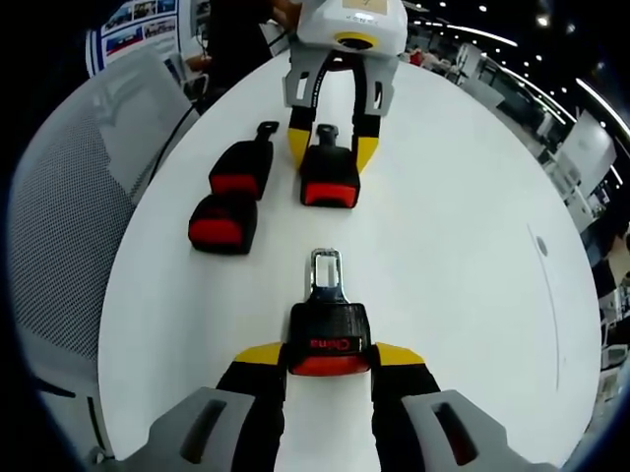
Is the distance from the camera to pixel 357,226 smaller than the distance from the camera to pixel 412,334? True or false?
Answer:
false
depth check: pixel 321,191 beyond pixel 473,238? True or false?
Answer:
false
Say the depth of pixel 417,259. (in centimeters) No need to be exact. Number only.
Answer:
18
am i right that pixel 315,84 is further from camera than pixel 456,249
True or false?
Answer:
false
